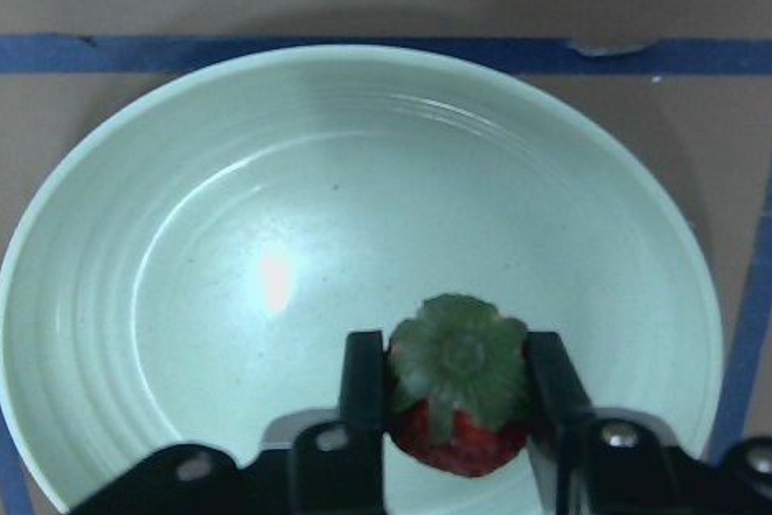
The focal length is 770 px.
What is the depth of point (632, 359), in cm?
23.1
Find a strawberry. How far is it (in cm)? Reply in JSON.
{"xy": [459, 395], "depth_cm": 13.2}
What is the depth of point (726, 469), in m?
0.109
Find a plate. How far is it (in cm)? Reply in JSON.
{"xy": [279, 202], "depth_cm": 21.4}
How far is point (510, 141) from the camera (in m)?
0.200
